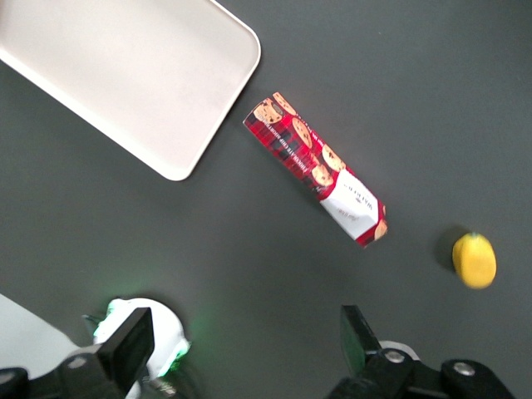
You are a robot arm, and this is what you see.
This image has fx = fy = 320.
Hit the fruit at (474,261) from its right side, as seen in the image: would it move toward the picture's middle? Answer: yes
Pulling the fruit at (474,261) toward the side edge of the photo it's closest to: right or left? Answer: right
